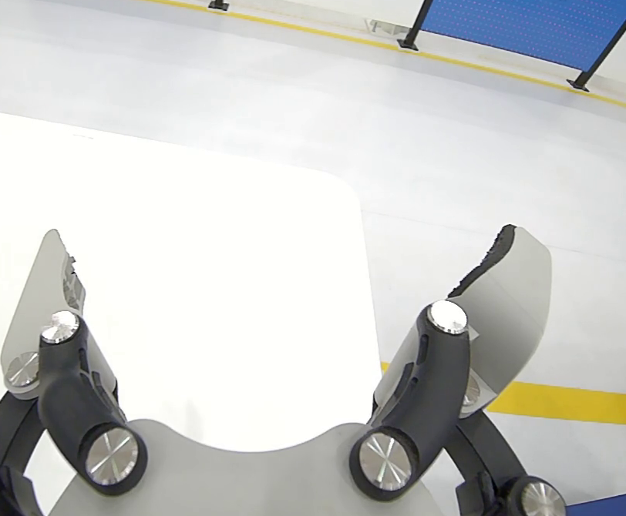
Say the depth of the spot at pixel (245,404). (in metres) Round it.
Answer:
0.3
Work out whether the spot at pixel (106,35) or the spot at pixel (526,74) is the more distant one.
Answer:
spot at pixel (526,74)
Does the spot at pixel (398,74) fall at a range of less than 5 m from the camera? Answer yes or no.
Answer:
Yes
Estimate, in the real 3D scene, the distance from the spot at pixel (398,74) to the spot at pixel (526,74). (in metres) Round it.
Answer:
1.2
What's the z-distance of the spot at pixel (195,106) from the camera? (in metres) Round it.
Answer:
1.6
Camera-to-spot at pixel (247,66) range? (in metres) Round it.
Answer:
1.9
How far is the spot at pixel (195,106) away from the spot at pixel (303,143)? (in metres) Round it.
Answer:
0.5
